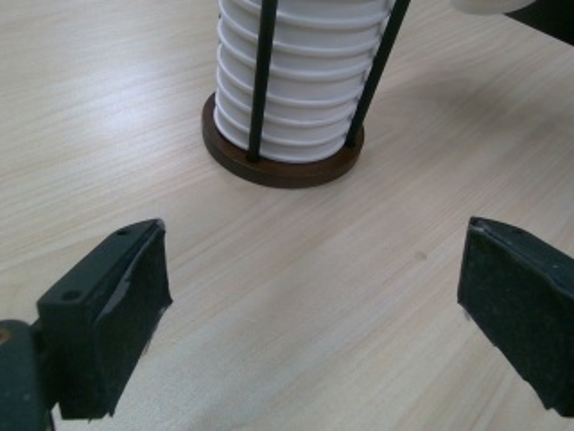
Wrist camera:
The picture puts pixel (178,356) at a depth of 159 mm.
Pixel (81,340) has a depth from the camera of 64 mm.
The range from the camera to pixel (36,65) is 273 mm.
Along the camera's viewing axis, pixel (95,282) is 69 mm out.
Looking through the camera, pixel (264,29) is about 163 mm away.
